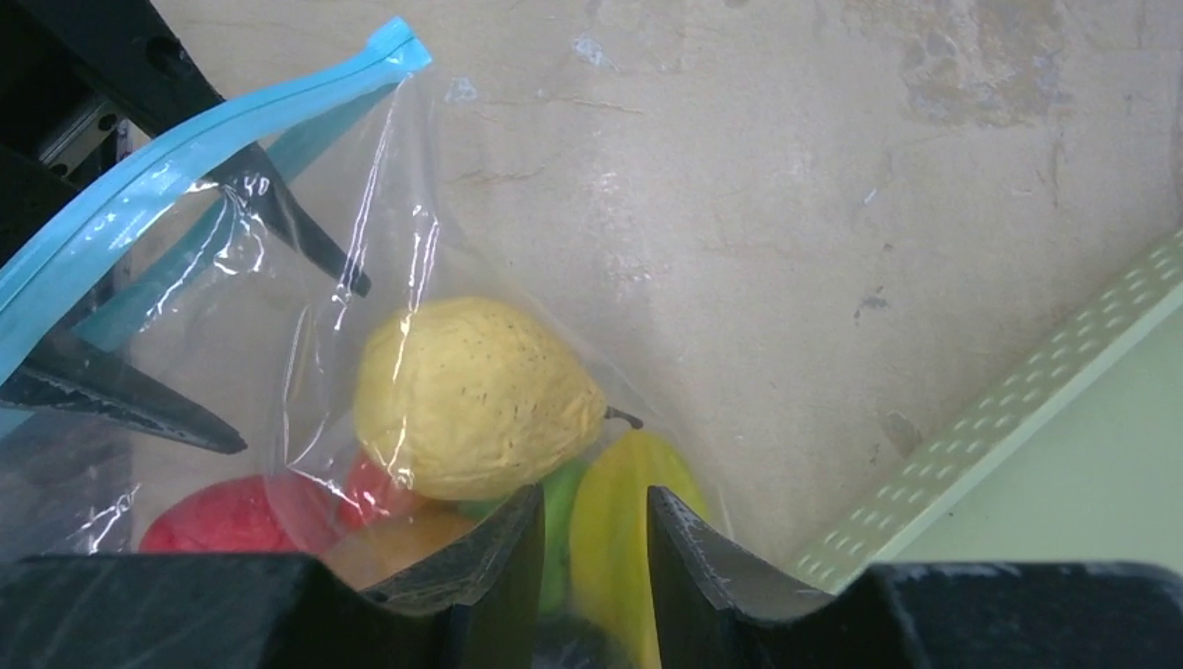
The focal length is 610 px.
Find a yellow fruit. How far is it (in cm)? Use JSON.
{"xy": [479, 403], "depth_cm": 19.1}
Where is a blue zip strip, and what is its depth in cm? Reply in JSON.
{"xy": [84, 240], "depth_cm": 12.8}
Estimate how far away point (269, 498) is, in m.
0.208
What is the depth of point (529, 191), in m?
0.305
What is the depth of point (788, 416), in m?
0.283
